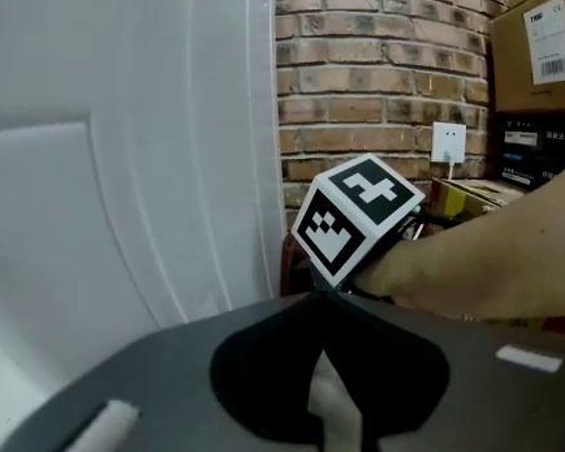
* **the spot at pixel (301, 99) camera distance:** 0.343 metres.
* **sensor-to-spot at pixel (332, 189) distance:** 0.131 metres.
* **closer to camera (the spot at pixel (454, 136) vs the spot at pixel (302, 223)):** The spot at pixel (302, 223).
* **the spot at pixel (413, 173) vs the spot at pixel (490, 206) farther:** The spot at pixel (413, 173).
